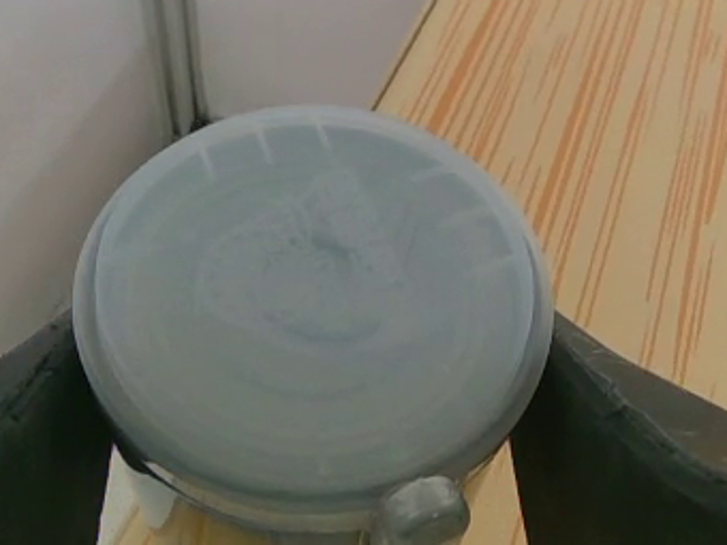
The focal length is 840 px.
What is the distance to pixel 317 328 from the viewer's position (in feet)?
0.356

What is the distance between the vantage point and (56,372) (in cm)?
10.6

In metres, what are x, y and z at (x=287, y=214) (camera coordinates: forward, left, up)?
(0.117, 0.011, 0.008)

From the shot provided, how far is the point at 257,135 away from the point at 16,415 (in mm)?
53

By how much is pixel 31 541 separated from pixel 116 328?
2.7 cm

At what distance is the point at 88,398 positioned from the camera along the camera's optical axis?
0.117 meters

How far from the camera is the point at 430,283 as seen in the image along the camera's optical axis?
0.114 metres

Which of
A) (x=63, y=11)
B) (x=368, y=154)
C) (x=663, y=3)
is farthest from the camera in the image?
(x=63, y=11)

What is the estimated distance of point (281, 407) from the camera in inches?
4.09

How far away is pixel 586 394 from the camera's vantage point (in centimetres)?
10.1

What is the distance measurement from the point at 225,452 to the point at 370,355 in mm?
22

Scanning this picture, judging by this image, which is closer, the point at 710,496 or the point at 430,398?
the point at 710,496

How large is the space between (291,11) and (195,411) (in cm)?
55.7

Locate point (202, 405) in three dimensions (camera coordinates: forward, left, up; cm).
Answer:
(10.4, 2.0, -1.6)

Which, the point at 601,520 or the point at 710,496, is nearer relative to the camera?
the point at 710,496

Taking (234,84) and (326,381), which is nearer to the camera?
(326,381)

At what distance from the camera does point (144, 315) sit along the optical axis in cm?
10.8

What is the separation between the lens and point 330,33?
62.0 cm

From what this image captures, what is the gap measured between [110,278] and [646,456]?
6.9 cm

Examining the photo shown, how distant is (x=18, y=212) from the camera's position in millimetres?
563

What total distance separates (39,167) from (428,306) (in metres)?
0.521

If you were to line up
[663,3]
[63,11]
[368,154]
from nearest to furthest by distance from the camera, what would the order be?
[368,154] < [663,3] < [63,11]

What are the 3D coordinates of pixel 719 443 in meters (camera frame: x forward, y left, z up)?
(0.083, -0.034, -0.016)
